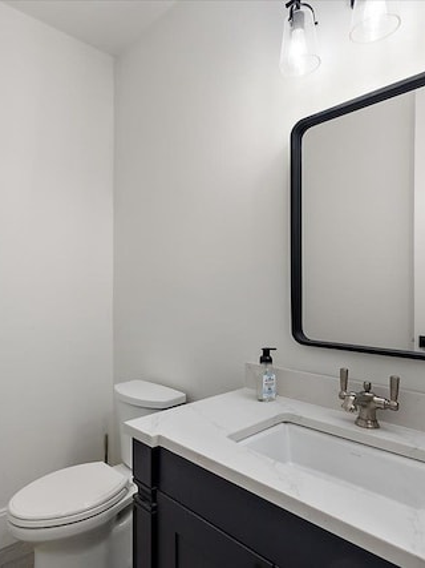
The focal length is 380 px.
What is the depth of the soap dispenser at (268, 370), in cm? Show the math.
Opposite edges: (266, 346), (266, 401)
True size ~ 18.2 cm
Size in the image = 401 - 346 = 55 px
Depth = focal length * true size / size in the image = 380 * 18.2 / 55 = 125.7 cm
